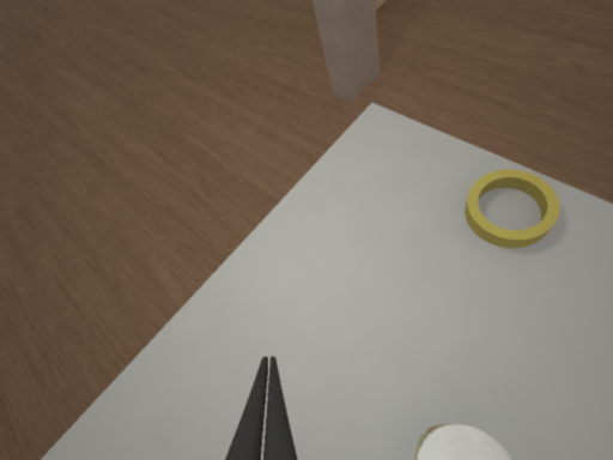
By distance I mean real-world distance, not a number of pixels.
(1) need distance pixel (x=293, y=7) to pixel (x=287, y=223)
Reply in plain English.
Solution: The Euclidean distance from pixel (x=293, y=7) to pixel (x=287, y=223) measures 1.93 m.
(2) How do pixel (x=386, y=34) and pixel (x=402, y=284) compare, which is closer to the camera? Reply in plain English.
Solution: Of pixel (x=386, y=34) and pixel (x=402, y=284), the shallower in depth is pixel (x=402, y=284).
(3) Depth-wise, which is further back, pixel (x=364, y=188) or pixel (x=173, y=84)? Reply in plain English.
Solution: Comparing how far pixel (x=364, y=188) and pixel (x=173, y=84) are from the camera, the farther is pixel (x=173, y=84).
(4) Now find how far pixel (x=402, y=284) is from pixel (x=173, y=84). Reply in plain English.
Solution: Straight-line distance, pixel (x=173, y=84) to pixel (x=402, y=284): 1.93 m.
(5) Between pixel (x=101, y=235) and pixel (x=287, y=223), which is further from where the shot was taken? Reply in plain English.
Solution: Of the two, pixel (x=287, y=223) and pixel (x=101, y=235), the farther is pixel (x=101, y=235).
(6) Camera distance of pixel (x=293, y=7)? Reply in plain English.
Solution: Pixel (x=293, y=7) lies at roughly 2.02 m from the camera.
